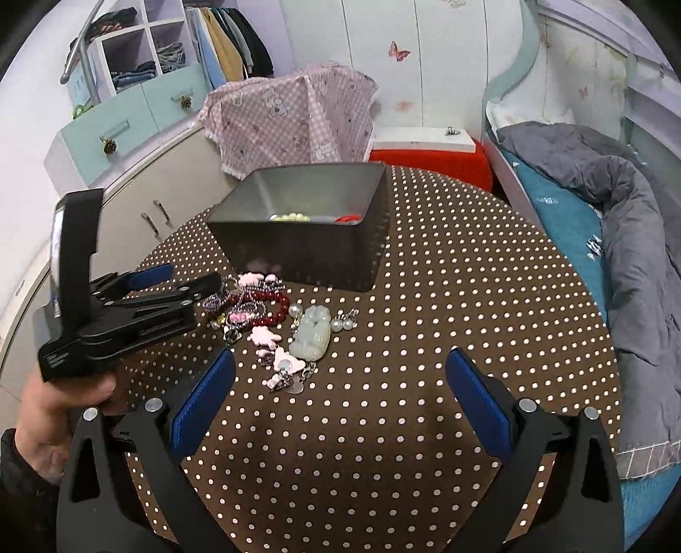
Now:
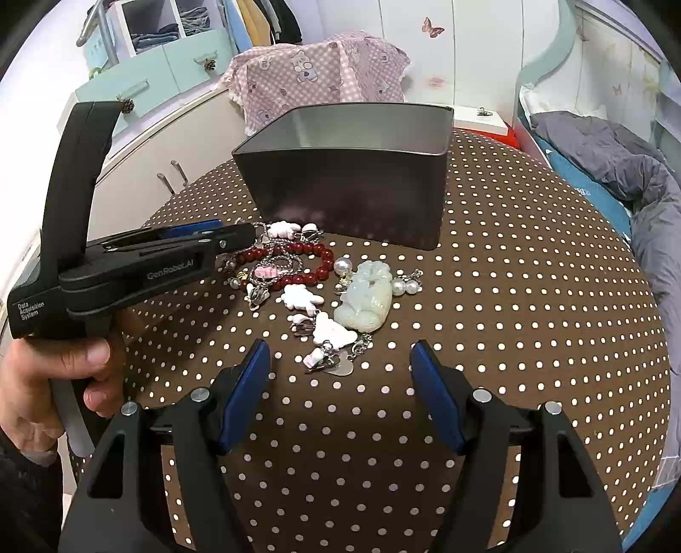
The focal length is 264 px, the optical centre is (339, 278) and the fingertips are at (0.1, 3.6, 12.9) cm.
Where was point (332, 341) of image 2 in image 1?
[286, 369]
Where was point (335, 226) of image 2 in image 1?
[291, 275]
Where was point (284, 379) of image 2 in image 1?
[255, 398]
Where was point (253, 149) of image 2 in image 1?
[220, 219]
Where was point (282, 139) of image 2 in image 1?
[247, 198]
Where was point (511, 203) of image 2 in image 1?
[446, 239]
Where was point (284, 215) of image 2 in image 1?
[250, 268]
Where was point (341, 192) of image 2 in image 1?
[291, 252]
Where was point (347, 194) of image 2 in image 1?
[296, 253]
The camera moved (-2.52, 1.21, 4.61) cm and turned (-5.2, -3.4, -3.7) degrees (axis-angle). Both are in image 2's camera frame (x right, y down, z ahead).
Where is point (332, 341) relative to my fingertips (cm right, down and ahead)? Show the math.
Same point in image 1: (286, 369)
Lens distortion: too large to triangulate
Estimated depth ≈ 13.1 cm
Right of the camera = (x - centre x) * depth / focal length = (332 - 339) * 13.1 / 264 = -0.3 cm
Down from the camera = (y - centre y) * depth / focal length = (341 - 278) * 13.1 / 264 = 3.1 cm
From the fingertips = (right, down, depth) - fingertips = (-0.3, 3.1, 13.1) - (0.1, 3.6, 12.9) = (-0.4, -0.5, 0.2) cm
Between the fingers? yes
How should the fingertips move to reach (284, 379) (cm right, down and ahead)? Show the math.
Same point in image 1: (255, 398)
Lens distortion: too large to triangulate
Estimated depth ≈ 12.8 cm
Right of the camera ≈ -2.9 cm
Down from the camera ≈ 5.3 cm
From the fingertips = (right, down, depth) - fingertips = (-2.9, 5.3, 12.8) - (0.1, 3.6, 12.9) = (-3.0, 1.7, -0.1) cm
Between the fingers? maybe
